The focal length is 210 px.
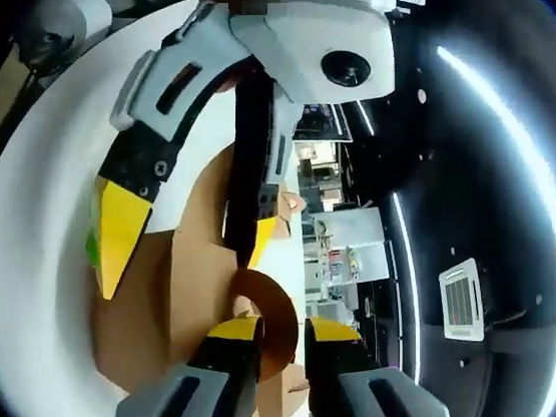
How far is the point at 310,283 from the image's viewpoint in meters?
3.107

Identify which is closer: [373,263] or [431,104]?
[431,104]

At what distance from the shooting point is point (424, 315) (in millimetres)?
2587

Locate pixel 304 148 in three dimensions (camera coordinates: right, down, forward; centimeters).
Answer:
(65.5, -152.1, 516.8)

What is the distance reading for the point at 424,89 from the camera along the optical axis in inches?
83.08

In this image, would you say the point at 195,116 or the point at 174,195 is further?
the point at 174,195

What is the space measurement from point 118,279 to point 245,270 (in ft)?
0.259

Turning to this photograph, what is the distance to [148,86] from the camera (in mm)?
53

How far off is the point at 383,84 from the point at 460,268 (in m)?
2.653

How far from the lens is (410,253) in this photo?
3.271 meters

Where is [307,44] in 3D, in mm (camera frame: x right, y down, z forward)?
(12, -71, 70)

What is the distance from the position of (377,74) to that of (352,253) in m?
4.210

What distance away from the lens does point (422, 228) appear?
287.2 centimetres

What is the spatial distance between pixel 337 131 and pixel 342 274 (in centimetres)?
362.0

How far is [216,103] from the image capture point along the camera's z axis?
32.1 cm

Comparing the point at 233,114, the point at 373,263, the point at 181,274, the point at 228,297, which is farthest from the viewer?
the point at 373,263

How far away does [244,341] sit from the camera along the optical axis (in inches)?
3.00

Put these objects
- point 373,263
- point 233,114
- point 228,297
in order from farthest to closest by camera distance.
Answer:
point 373,263, point 233,114, point 228,297

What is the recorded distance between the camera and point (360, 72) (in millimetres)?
76

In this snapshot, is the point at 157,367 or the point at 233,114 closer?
the point at 157,367

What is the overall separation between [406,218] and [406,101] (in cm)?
214.3

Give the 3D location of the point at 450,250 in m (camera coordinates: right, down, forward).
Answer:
(2.302, 0.527, 2.067)

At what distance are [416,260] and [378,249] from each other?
940mm
